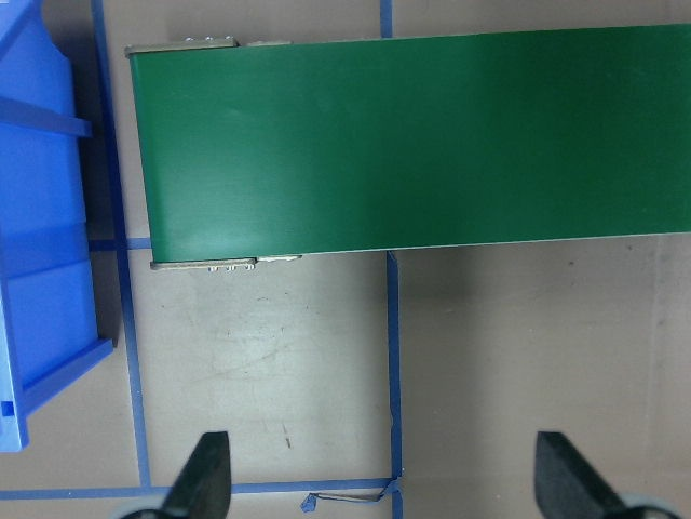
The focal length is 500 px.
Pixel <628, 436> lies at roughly 48 centimetres from the camera.
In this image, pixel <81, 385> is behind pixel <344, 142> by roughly 10 centimetres.
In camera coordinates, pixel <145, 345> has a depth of 46 centimetres.
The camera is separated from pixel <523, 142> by 37 centimetres.
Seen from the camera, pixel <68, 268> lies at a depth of 41 centimetres.
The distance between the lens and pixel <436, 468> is 48 centimetres.
